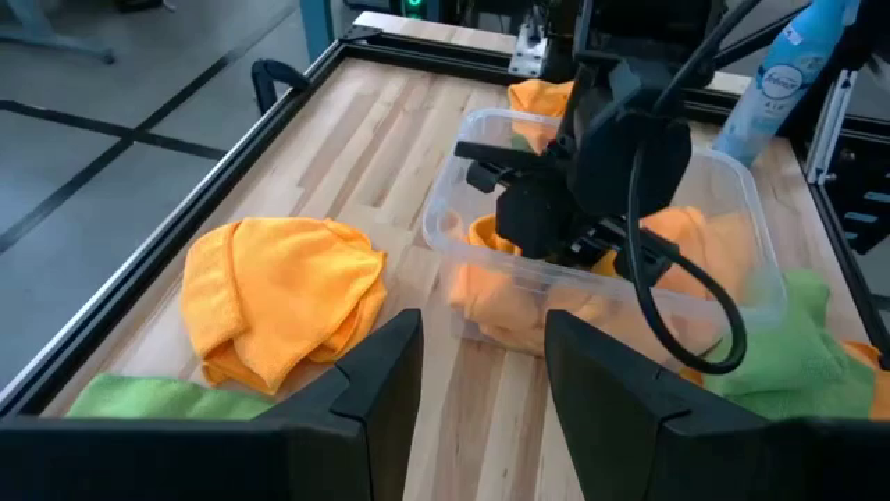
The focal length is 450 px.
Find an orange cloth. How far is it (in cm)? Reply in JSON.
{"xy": [282, 280], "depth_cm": 42.0}
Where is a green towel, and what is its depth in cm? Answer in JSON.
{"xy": [118, 397], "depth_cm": 36.1}
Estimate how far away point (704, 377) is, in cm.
36.7
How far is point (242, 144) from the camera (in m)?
0.58
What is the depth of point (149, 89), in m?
2.23
